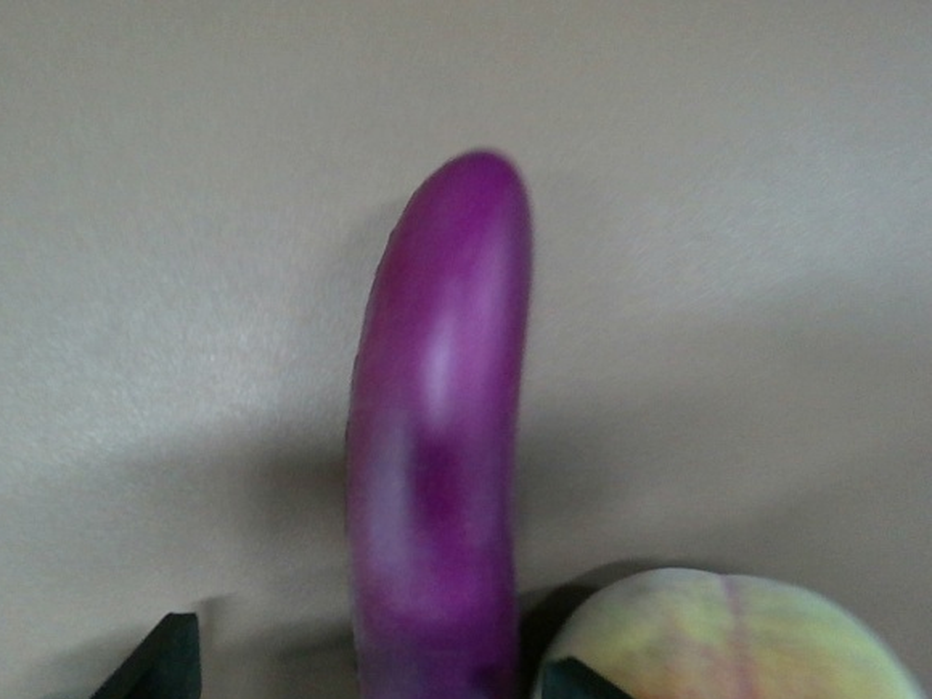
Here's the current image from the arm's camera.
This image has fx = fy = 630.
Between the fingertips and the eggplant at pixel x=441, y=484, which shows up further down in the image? the fingertips
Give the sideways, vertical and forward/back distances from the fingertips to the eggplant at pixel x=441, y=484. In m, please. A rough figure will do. 0.01 meters to the right, 0.05 meters up, 0.03 meters back
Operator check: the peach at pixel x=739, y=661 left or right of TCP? right
